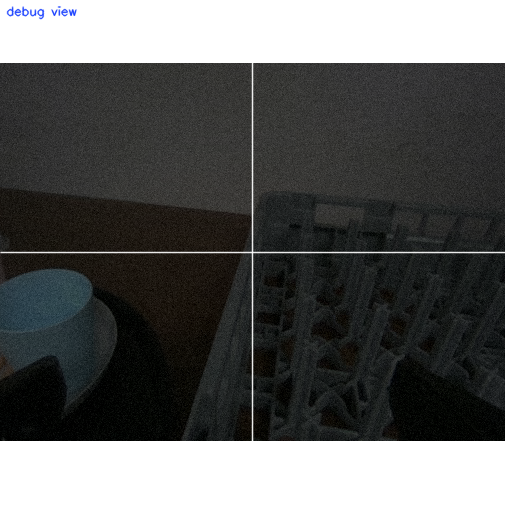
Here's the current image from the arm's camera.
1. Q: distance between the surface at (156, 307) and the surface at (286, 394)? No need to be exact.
7 inches.
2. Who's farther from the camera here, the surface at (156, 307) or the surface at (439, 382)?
The surface at (156, 307).
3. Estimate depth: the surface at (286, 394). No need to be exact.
11 inches.
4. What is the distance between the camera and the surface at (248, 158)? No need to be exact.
23 inches.
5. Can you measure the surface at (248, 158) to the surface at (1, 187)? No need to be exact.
22 inches.
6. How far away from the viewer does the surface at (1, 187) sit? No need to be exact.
28 inches.
